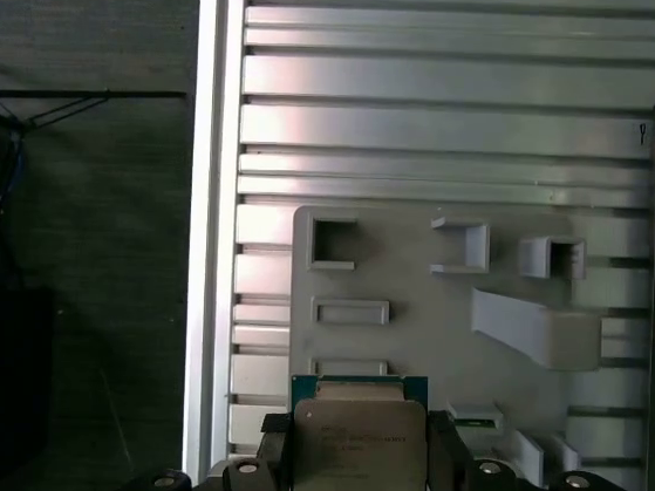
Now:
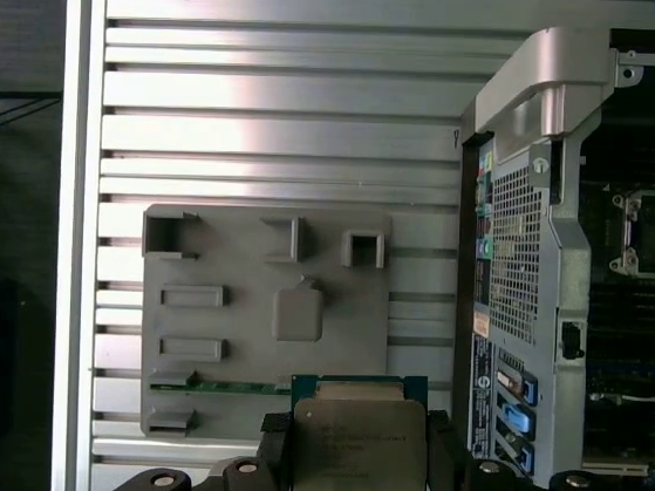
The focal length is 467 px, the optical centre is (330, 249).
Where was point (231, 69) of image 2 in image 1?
[391, 55]
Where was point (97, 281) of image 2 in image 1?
[234, 294]
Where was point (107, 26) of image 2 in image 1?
[246, 4]
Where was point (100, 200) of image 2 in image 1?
[237, 202]
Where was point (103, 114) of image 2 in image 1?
[242, 104]
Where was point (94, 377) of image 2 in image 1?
[230, 405]
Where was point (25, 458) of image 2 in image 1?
[62, 475]
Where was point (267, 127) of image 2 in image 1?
[432, 120]
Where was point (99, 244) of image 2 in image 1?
[236, 251]
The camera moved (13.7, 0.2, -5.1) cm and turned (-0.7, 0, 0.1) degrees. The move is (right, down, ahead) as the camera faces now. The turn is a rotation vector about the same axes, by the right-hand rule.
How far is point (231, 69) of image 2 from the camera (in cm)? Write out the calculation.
Match in image 1: (391, 55)
Lens distortion: small
Without the rotation = (391, 55) rotated by (0.7, 0, -0.1) degrees = (391, 48)
Shift in x = 391 − 231 = 160 px
Pixels from centre = 391 − 330 = 61 px
Depth = (focal length × move right − pixels from centre × move ahead) ÷ shift = (467 × 13.7 − 61 × (-5.1)) ÷ 160 = (6397.9 − (-311.1)) ÷ 160 = 6709 ÷ 160 = 41.9 cm
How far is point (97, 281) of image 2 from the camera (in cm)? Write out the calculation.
Match in image 1: (234, 294)
Lens distortion: small
Without the rotation = (234, 294) rotated by (0.7, 0, -0.1) degrees = (234, 288)
Shift in x = 234 − 97 = 137 px
Pixels from centre = 234 − 330 = -96 px
Depth = (focal length × move right − pixels from centre × move ahead) ÷ shift = (467 × 13.7 − (-96) × (-5.1)) ÷ 137 = (6397.9 − 489.6) ÷ 137 = 5908.3 ÷ 137 = 43.1 cm
